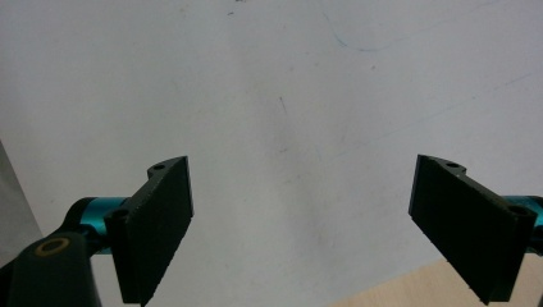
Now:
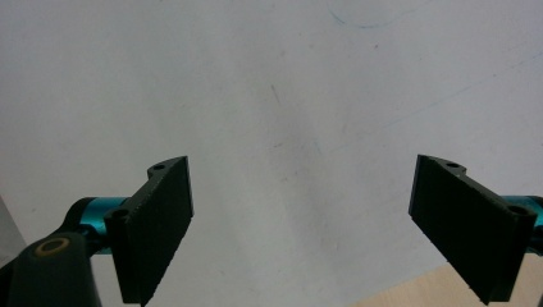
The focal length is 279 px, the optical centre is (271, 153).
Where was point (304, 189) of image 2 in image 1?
[305, 191]
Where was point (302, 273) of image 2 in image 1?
[301, 268]
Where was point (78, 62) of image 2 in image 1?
[104, 67]
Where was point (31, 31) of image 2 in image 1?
[63, 37]
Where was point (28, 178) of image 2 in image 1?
[49, 172]
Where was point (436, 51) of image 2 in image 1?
[424, 74]
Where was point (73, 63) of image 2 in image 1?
[99, 67]
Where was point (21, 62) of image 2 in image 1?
[51, 64]
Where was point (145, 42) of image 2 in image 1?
[167, 53]
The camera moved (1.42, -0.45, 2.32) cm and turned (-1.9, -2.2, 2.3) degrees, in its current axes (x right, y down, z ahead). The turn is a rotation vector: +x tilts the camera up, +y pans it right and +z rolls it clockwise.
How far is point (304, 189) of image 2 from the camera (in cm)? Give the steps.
In image 1: (305, 191)
Lens distortion: small
Without the rotation = (305, 191) rotated by (1.9, 2.2, -2.3) degrees = (317, 180)
Shift in x = 317 - 304 = 13 px
Pixels from centre = 317 - 271 = 46 px
Depth = (focal length · move right - pixels from centre · move ahead) / shift = (279 · 1.42 - 46 · 2.32) / 13 = (396.18 - 106.72) / 13 = 289.46 / 13 = 22.3 cm
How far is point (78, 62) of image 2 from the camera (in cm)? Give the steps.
In image 1: (104, 67)
Lens distortion: small
Without the rotation = (104, 67) rotated by (1.9, 2.2, -2.3) degrees = (113, 65)
Shift in x = 113 - 78 = 35 px
Pixels from centre = 113 - 271 = -158 px
Depth = (focal length · move right - pixels from centre · move ahead) / shift = (279 · 1.42 - (-158) · 2.32) / 35 = (396.18 - (-366.56)) / 35 = 762.74 / 35 = 21.8 cm
